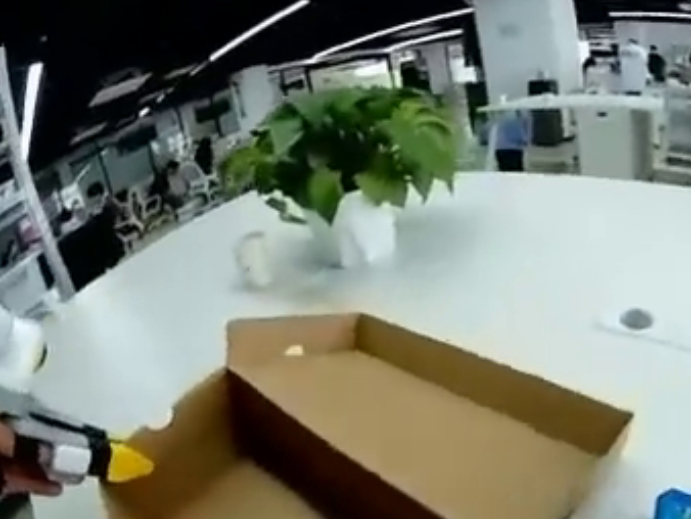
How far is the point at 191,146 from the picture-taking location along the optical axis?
586.4 centimetres

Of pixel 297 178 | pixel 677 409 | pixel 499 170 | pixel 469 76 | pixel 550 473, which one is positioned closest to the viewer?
pixel 550 473

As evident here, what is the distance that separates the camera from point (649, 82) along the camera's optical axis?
4.121 m

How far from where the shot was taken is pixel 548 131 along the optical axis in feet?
13.701

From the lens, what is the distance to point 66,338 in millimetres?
937

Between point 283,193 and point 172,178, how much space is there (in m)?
5.417

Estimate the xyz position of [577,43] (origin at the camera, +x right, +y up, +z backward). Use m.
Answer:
(2.784, 3.005, -4.599)

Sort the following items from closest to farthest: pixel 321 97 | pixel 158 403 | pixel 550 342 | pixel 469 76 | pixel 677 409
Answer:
1. pixel 677 409
2. pixel 550 342
3. pixel 158 403
4. pixel 321 97
5. pixel 469 76

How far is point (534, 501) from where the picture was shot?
0.210m

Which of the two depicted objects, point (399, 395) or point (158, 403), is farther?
point (158, 403)

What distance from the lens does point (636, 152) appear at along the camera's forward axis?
250.5 centimetres

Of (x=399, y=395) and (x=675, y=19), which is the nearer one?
(x=399, y=395)

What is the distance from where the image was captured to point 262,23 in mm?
5187

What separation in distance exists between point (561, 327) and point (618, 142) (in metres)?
2.818

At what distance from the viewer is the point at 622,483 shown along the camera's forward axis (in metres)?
0.228

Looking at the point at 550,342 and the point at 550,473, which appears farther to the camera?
the point at 550,342

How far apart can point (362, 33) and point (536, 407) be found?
21.749ft

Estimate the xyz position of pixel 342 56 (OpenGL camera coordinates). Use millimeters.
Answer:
(-174, 3118, -6119)

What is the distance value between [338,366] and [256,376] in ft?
0.271

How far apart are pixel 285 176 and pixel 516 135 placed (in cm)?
405.0

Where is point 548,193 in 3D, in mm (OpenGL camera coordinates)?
(426, 157, -853)

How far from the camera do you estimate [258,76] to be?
243.12 inches

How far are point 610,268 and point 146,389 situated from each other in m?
0.673
